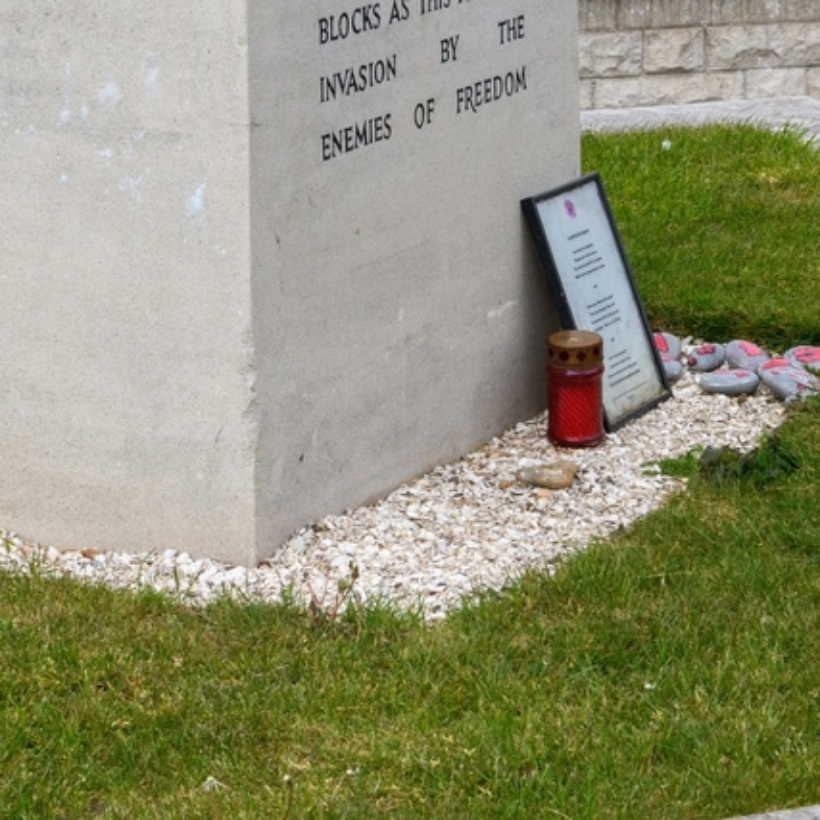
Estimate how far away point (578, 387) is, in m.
6.500
